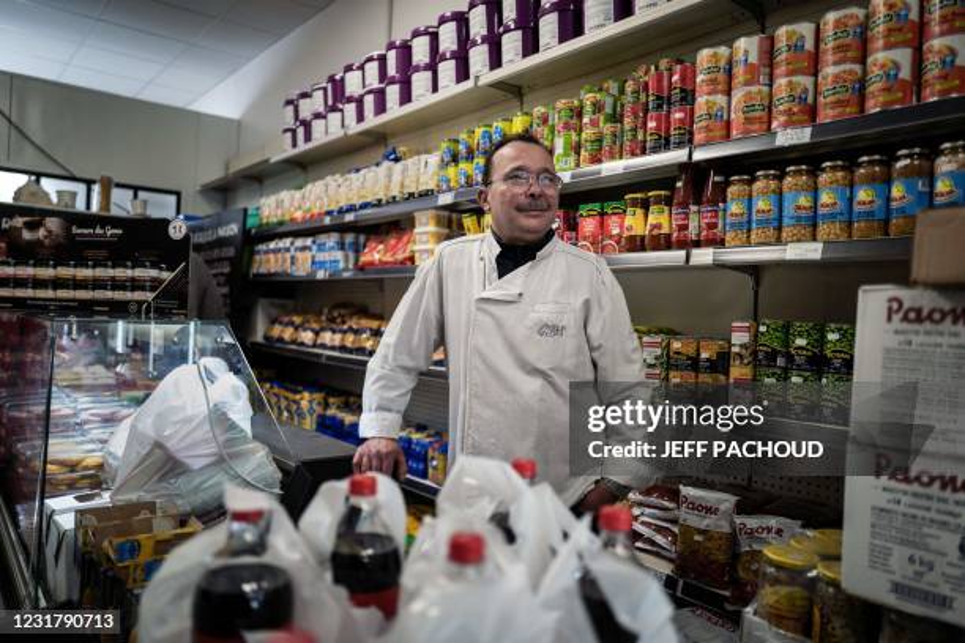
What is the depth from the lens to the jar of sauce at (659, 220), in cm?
221.5
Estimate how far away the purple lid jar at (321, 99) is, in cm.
451.0
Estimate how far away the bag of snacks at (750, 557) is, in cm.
183.4
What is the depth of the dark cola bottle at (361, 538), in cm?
79.6
